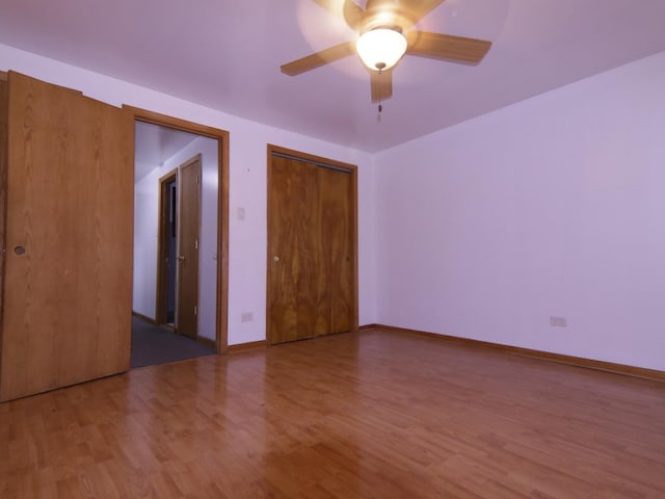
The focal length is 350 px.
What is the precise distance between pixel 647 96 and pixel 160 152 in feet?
17.6

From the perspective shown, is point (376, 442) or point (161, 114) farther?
point (161, 114)

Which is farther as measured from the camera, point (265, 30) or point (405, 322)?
point (405, 322)

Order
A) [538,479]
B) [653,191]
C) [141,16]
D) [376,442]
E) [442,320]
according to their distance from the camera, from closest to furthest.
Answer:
1. [538,479]
2. [376,442]
3. [141,16]
4. [653,191]
5. [442,320]

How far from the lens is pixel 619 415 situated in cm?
204

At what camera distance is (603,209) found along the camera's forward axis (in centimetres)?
295

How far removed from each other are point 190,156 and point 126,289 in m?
2.29

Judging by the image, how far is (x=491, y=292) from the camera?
144 inches

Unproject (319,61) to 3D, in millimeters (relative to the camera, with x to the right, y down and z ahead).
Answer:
(-79, -1142, 2129)

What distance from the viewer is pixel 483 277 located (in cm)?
375

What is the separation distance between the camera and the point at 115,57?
2.69 meters

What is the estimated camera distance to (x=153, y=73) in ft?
9.53

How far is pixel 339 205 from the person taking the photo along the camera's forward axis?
15.5 ft

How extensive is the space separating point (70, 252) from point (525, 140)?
4077 millimetres

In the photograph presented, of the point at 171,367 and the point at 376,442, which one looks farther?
the point at 171,367

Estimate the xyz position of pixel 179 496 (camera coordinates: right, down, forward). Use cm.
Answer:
(-58, 93, 132)

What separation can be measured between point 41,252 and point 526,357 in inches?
161

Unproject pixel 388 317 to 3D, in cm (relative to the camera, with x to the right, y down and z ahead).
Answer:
(76, 94, 480)

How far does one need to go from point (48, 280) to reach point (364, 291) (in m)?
3.46

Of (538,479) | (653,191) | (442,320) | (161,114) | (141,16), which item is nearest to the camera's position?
(538,479)

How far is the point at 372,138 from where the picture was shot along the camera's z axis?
448 cm

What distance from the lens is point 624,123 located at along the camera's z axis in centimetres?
287

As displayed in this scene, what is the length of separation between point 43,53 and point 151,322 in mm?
3836
